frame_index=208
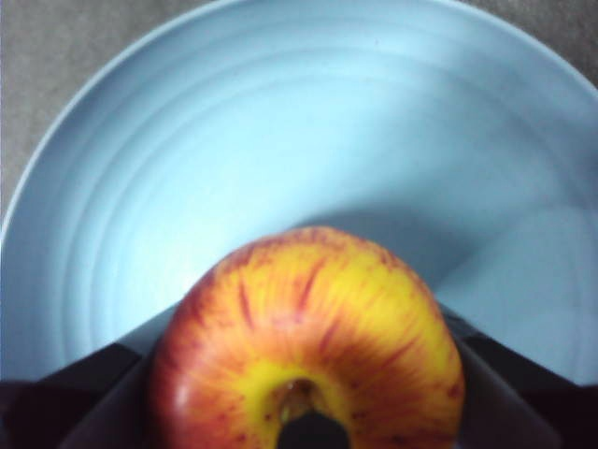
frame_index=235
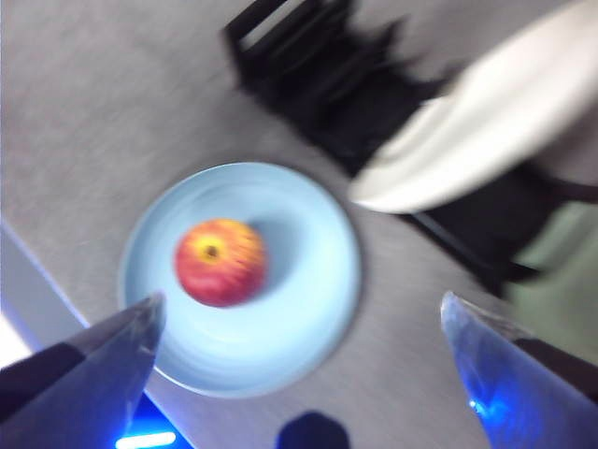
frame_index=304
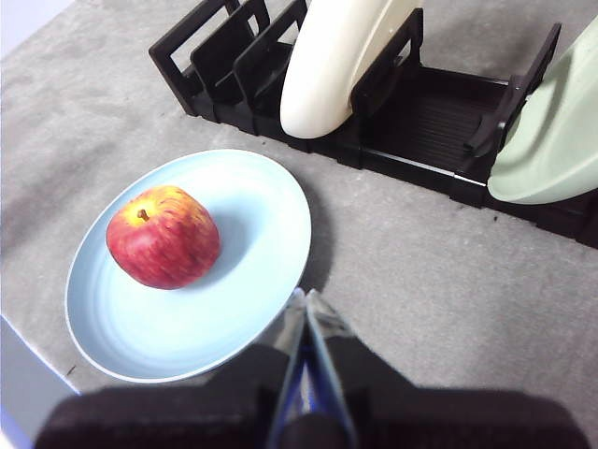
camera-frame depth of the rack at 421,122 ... 35.9 cm.
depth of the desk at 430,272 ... 28.7 cm.
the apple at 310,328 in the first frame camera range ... 7.6 cm.
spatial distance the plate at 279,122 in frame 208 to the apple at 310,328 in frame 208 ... 7.8 cm.
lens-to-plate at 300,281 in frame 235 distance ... 37.1 cm.
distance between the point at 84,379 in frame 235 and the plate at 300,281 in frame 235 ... 28.5 cm.
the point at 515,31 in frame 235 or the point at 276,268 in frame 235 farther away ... The point at 515,31 in frame 235.
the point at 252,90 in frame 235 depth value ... 42.5 cm.
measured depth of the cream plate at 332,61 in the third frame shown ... 23.8 cm.
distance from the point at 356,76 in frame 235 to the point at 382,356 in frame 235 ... 25.5 cm.
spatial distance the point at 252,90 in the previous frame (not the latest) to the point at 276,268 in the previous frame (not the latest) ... 18.3 cm.
